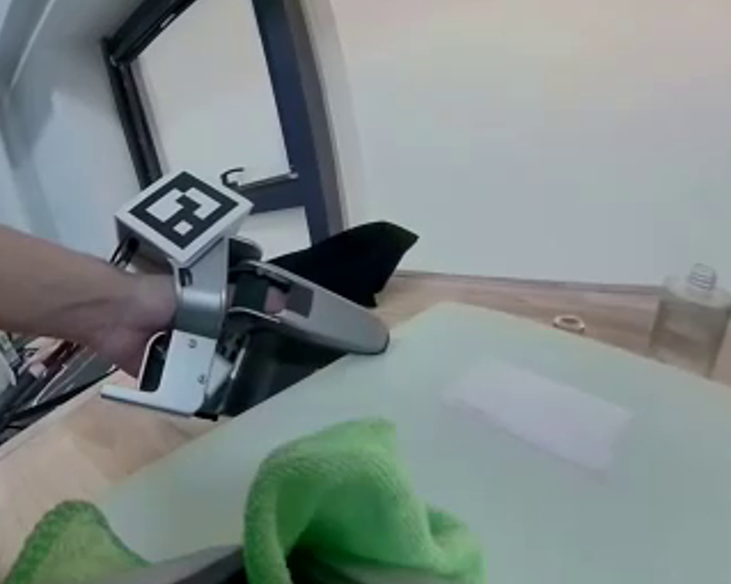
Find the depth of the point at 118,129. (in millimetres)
1276 millimetres
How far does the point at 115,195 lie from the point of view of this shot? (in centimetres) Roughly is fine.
130 centimetres
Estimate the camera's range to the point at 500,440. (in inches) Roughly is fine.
6 inches
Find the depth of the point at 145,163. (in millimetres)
1356 millimetres
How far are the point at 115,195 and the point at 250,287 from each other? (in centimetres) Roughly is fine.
155 centimetres
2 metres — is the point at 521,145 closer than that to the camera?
Yep
